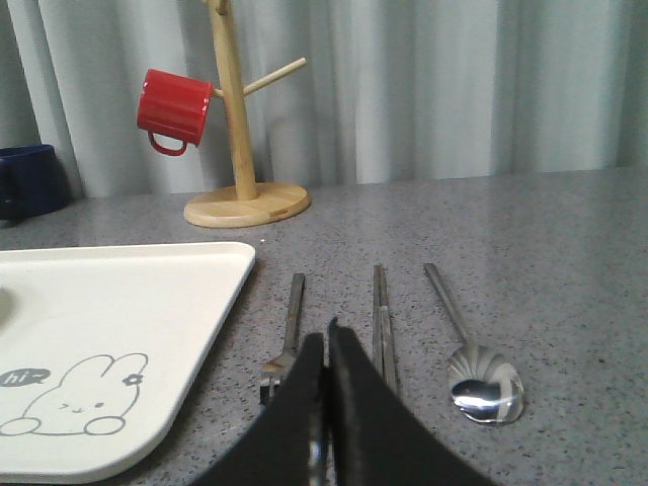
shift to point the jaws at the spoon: right: 79 mm and down: 90 mm
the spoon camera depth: 248 mm
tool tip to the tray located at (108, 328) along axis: 206 mm
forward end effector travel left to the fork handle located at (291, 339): 176 mm
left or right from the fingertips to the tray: left
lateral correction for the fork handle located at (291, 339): left
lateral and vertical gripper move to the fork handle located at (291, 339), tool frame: left: 23 mm and down: 106 mm
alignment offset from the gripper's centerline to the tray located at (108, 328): left: 153 mm and down: 116 mm
